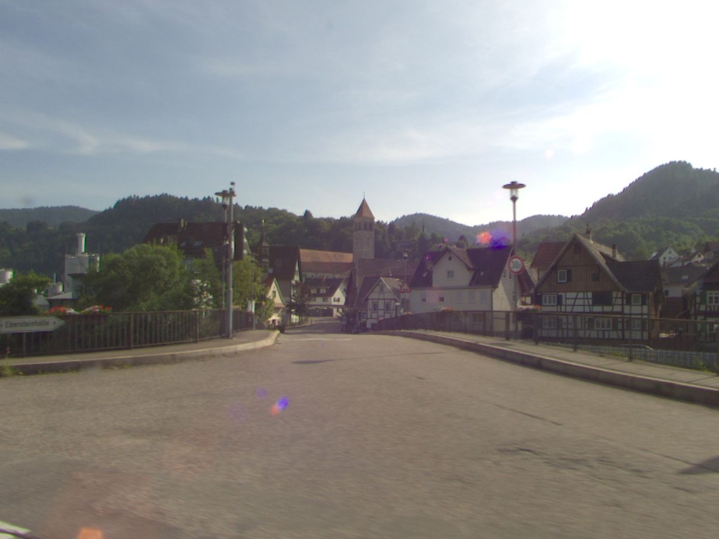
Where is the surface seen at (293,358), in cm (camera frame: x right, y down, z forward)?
(-169, 220, 1479)

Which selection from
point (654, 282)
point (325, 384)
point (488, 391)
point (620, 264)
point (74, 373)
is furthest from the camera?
point (620, 264)

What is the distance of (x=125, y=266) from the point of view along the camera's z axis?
5817 centimetres

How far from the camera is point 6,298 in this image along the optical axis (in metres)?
81.0

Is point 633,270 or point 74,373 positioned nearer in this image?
point 74,373

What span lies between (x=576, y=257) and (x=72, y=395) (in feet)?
195

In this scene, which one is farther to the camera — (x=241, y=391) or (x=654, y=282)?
(x=654, y=282)

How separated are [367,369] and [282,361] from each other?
2.72 m

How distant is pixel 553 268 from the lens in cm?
6273

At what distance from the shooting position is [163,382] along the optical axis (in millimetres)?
10367

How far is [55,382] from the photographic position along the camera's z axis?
10.7 meters

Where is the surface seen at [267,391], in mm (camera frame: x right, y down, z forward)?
(-1458, 1872, 9094)

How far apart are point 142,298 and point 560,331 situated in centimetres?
5034

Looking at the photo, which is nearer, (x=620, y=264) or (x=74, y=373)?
(x=74, y=373)

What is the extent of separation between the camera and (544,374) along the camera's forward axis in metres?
11.4

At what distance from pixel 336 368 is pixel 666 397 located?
6.41m

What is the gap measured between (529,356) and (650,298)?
50.8 metres

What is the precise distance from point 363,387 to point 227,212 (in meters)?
13.1

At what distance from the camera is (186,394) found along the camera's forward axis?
356 inches

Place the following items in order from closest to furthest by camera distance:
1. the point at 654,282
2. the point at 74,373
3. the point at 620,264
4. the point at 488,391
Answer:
1. the point at 488,391
2. the point at 74,373
3. the point at 654,282
4. the point at 620,264

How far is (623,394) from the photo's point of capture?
9.03m

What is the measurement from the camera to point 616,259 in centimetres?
6694

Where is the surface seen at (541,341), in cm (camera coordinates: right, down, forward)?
(510, 195, 1582)
